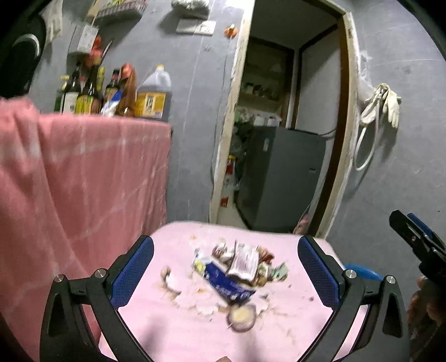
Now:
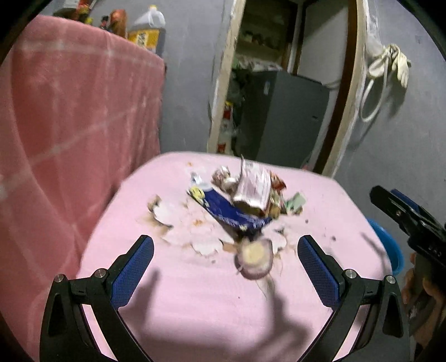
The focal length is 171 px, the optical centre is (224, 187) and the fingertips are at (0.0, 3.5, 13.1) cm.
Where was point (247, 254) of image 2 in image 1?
[236, 315]
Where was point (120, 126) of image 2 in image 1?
[134, 200]
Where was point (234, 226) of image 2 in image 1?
[226, 296]
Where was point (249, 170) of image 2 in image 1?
[241, 251]
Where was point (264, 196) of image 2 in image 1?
[252, 270]
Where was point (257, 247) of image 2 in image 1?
[244, 310]
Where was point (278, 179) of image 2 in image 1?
[266, 253]
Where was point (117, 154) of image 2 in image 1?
[131, 223]
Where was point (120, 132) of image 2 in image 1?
[134, 205]
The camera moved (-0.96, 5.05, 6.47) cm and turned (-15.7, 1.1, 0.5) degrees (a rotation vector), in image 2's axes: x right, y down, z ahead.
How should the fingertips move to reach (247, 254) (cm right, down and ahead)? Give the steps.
Match in image 1: (236, 315)
Lens distortion: too large to triangulate
Estimated depth ≈ 15.5 cm
Right of the camera ≈ 2.3 cm
Down from the camera ≈ 6.4 cm
Offset = (right, down, depth) - fingertips = (2.3, 6.4, 15.5) - (0.0, 3.5, 13.1) = (2.3, 2.9, 2.4) cm
Between the fingers? no
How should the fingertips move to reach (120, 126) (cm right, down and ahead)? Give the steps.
Match in image 1: (134, 200)
Lens distortion: too large to triangulate
Estimated depth ≈ 25.0 cm
Right of the camera ≈ -18.4 cm
Down from the camera ≈ -10.9 cm
Offset = (right, down, depth) - fingertips = (-18.4, -10.9, 25.0) - (0.0, 3.5, 13.1) = (-18.4, -14.4, 11.9) cm
Between the fingers? no
